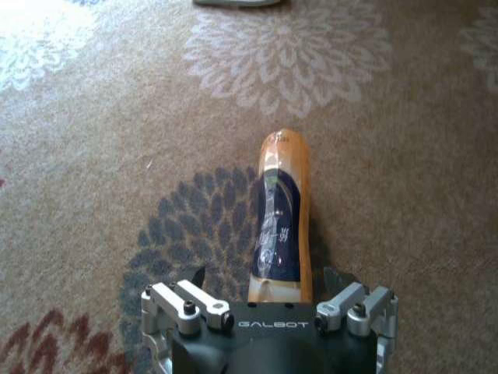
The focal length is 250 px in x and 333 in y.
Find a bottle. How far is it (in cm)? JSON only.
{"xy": [281, 270], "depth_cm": 23.6}
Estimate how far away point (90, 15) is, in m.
0.710
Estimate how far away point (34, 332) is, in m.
0.278
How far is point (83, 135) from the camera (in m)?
0.461
